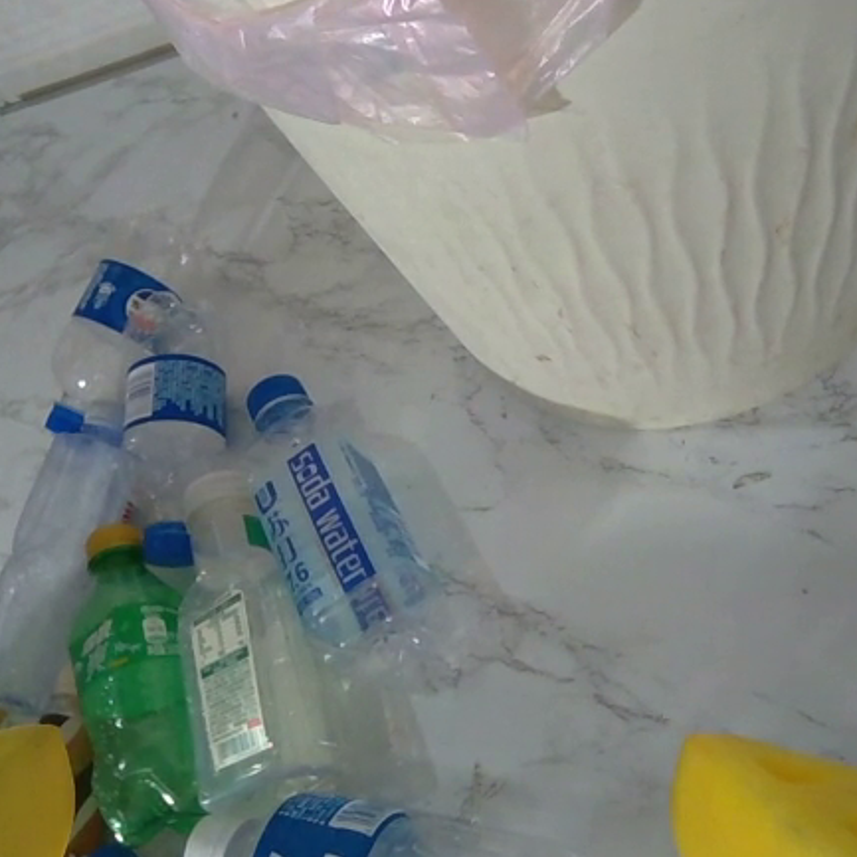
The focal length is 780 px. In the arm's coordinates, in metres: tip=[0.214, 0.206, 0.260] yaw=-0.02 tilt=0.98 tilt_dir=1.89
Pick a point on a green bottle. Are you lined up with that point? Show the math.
Green bottle: at (133, 683)
Spot straight below the gripper: (670, 837)
Gap right in the picture ≈ -0.218 m
Gap up in the picture ≈ 0.066 m
Picture right, in the arm's axes = (cos(yaw), sin(yaw)) = (cos(-0.02), sin(-0.02)) = (1.000, -0.020)
Picture up, in the arm's axes = (-sin(yaw), cos(yaw)) = (0.020, 1.000)
Move = gap right × picture right + gap up × picture up = -0.218 × (1.000, -0.020) + 0.066 × (0.020, 1.000) = (-0.217, 0.070) m
New position = tip + move = (0.214, 0.206) + (-0.217, 0.070) = (-0.003, 0.276) m
Distance to move = √((-0.217)² + 0.070²) = 0.228 m
Lined up (within 0.02 m)? 0.228 ≥ 0.02, so no
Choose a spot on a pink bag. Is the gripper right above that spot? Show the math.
Pink bag: at (388, 58)
Spot straight below the gripper: (670, 837)
Gap right in the picture ≈ 0.000 m
Gap up in the picture ≈ 0.140 m
Picture right, in the arm's axes = (cos(yaw), sin(yaw)) = (cos(-0.02), sin(-0.02)) = (1.000, -0.020)
Picture up, in the arm's axes = (-sin(yaw), cos(yaw)) = (0.020, 1.000)
Move = gap right × picture right + gap up × picture up = 0.000 × (1.000, -0.020) + 0.140 × (0.020, 1.000) = (0.003, 0.140) m
New position = tip + move = (0.214, 0.206) + (0.003, 0.140) = (0.217, 0.346) m
Distance to move = √(0.003² + 0.140²) = 0.140 m
Lined up (within 0.02 m)? 0.140 ≥ 0.02, so no
